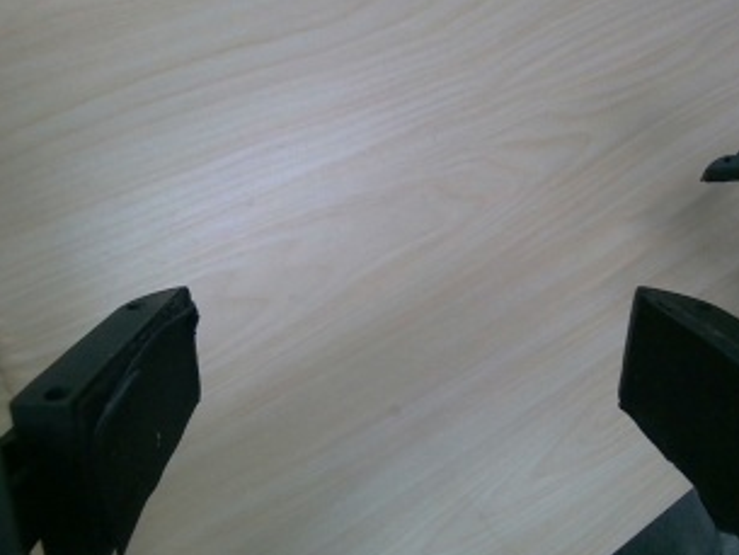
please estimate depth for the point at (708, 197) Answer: 0.381 m
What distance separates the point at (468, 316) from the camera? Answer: 0.314 m
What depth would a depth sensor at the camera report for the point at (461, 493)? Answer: 0.301 m
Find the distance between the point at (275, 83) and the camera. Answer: 0.290 m
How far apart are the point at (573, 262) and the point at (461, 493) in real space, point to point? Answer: 0.159 m
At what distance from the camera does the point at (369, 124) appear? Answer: 0.306 m
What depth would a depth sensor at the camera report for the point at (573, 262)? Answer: 0.340 m
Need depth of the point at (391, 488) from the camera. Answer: 0.289 m
